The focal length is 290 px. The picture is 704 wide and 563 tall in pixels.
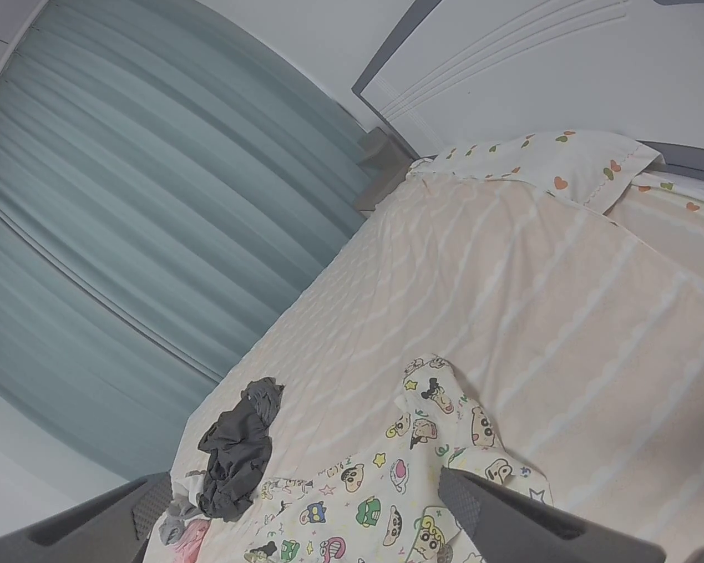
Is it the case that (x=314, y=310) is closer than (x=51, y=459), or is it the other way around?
(x=314, y=310)

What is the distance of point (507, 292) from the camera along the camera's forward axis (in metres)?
0.407

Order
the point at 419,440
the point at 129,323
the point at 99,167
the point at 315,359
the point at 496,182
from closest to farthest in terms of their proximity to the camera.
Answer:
the point at 419,440
the point at 496,182
the point at 315,359
the point at 99,167
the point at 129,323

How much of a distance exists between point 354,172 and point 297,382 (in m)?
1.266

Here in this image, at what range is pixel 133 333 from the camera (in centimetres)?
144.1

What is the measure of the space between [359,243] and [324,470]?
0.893 m

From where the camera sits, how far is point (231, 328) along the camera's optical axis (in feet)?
5.318

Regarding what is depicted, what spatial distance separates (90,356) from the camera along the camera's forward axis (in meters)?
1.381

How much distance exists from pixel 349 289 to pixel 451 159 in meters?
0.507

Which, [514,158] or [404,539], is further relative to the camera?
[514,158]

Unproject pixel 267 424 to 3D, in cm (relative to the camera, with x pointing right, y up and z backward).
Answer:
(-23.5, -40.9, -73.2)

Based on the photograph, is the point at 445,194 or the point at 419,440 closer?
the point at 419,440

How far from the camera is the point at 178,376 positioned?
1.591 m

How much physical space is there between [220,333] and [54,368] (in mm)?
1383

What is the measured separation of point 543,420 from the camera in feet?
0.918

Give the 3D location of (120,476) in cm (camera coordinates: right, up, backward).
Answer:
(-203.1, -169.8, -163.9)

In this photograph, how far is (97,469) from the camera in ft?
5.007

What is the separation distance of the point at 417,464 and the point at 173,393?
1907 mm

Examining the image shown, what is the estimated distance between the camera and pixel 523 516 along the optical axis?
5.1cm

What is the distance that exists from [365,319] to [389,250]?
0.661ft

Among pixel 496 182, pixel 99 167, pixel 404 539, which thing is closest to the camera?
pixel 404 539

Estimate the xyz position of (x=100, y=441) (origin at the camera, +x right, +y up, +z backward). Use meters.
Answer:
(-2.037, -1.256, -1.527)

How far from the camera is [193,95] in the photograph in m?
1.252
